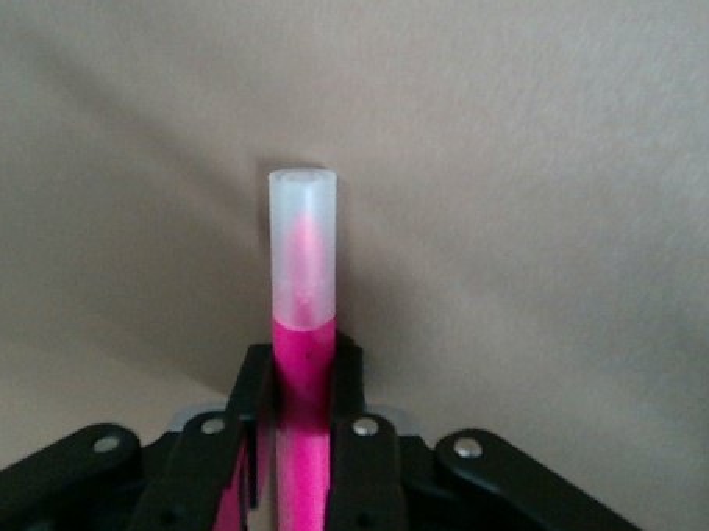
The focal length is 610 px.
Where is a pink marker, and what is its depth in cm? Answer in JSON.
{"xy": [303, 192], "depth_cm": 13.3}
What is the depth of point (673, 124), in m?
0.13
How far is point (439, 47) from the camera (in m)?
0.13
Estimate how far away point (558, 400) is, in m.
0.15
